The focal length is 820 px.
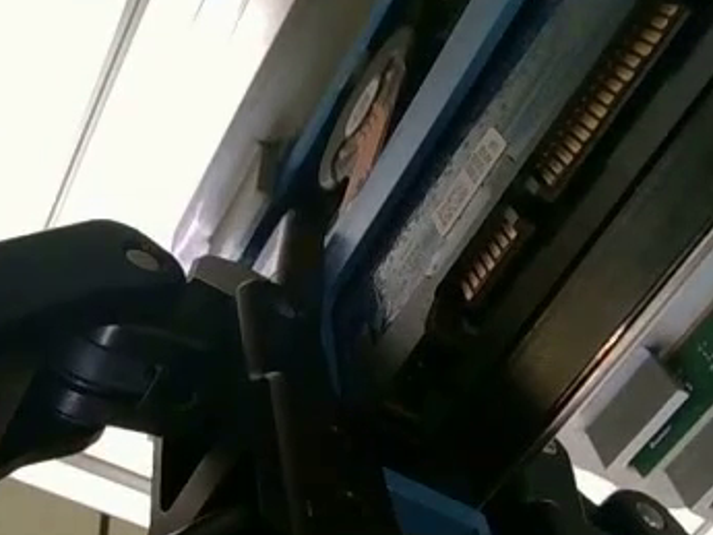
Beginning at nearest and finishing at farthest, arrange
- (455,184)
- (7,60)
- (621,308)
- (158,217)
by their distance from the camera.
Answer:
(621,308) < (455,184) < (7,60) < (158,217)

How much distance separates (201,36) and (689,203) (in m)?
0.157

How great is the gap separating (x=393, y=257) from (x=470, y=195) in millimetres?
18

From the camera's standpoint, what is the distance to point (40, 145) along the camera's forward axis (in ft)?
0.753

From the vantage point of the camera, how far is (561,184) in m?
0.103

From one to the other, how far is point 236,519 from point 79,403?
0.029m

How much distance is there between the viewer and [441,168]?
12.6 cm

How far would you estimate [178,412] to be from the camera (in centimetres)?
10.8

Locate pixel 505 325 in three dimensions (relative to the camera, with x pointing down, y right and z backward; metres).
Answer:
(0.008, 0.019, -0.105)

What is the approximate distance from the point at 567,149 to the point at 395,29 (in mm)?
86

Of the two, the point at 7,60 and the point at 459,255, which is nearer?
the point at 459,255

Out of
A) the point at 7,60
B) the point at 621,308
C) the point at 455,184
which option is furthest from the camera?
the point at 7,60

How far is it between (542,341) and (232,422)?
40mm

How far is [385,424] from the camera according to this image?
0.111 m

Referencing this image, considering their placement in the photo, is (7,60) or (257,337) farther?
(7,60)

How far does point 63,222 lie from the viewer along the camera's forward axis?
0.787ft

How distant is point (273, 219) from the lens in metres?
0.206

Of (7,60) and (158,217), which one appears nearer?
(7,60)

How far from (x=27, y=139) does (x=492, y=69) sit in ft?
0.501

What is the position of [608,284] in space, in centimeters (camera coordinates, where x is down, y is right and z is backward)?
(0.2, 3.0, -9.8)

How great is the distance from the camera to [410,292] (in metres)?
0.117

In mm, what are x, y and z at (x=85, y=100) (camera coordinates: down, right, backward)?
(-45, -74, -225)

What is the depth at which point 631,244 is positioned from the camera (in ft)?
0.317
